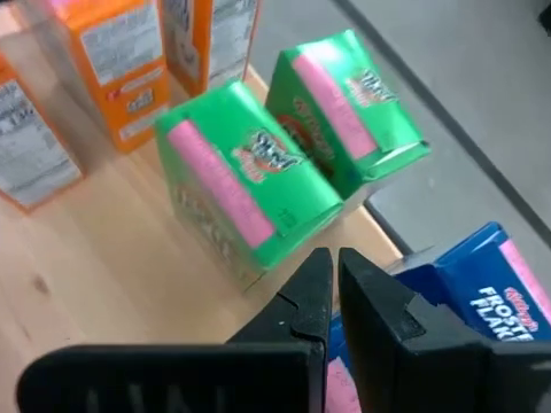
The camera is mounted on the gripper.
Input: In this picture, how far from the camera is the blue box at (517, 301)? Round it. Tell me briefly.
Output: The distance from the camera to the blue box at (517, 301) is 14 centimeters.
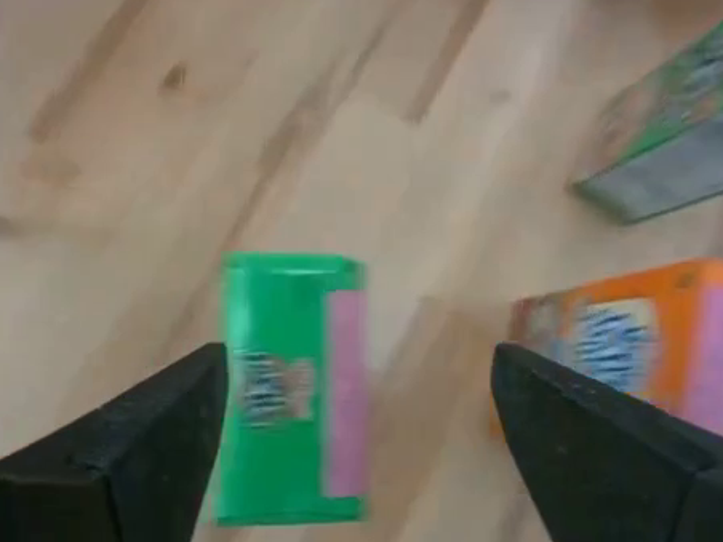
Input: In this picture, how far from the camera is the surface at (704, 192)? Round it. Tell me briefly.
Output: The distance from the camera to the surface at (704, 192) is 25 centimeters.
